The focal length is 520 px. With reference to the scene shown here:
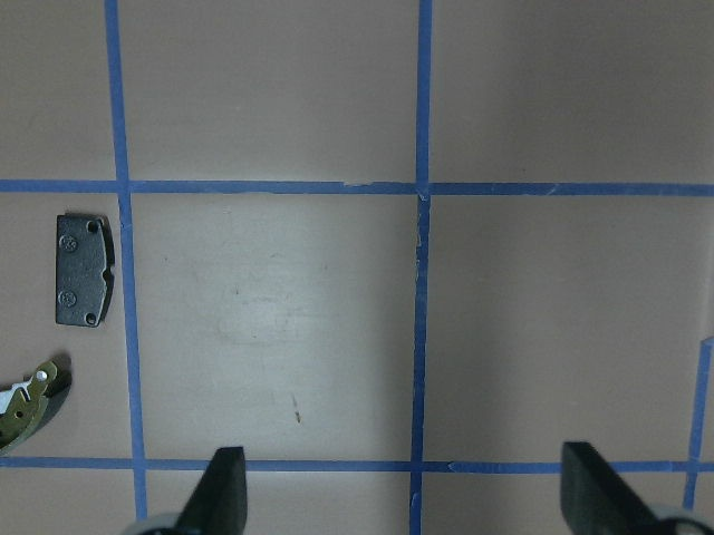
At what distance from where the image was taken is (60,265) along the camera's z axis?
0.42 metres

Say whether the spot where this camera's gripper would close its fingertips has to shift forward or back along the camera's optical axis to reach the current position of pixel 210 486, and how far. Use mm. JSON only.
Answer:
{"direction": "back", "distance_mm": 38}

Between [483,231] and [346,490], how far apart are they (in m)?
0.26

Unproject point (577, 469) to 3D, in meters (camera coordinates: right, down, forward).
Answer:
(0.056, 0.052, 0.134)

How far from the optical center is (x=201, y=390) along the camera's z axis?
1.451 ft

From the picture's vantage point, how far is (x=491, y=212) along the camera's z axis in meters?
0.42

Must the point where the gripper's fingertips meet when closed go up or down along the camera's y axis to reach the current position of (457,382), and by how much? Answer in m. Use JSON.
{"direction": "down", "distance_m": 0.039}

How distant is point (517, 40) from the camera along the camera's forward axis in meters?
0.40

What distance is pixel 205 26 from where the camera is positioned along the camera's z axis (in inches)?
15.68

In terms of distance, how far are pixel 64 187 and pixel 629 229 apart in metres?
0.46

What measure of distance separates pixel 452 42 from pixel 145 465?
436 mm

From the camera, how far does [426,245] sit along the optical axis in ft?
1.39

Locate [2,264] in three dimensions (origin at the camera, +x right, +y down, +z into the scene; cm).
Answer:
(-29.5, -0.4, 42.7)

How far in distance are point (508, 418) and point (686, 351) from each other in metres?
0.16

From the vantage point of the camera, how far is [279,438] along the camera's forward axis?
0.45m

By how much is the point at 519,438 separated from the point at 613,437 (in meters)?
0.08

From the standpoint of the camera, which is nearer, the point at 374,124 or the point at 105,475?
the point at 374,124

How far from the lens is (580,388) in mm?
440

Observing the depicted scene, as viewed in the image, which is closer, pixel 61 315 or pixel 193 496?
pixel 193 496

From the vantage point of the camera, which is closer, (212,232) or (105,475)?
(212,232)

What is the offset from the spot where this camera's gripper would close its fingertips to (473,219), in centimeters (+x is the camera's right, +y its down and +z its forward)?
(8.0, -9.9, 25.9)

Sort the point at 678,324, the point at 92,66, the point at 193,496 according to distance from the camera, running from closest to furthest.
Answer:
the point at 193,496
the point at 92,66
the point at 678,324

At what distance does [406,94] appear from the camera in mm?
405

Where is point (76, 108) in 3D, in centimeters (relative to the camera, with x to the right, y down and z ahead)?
(-22.4, -12.7, 40.8)

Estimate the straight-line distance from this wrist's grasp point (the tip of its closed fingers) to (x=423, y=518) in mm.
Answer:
343

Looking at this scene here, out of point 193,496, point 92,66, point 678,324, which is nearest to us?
point 193,496

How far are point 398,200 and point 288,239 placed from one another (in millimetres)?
95
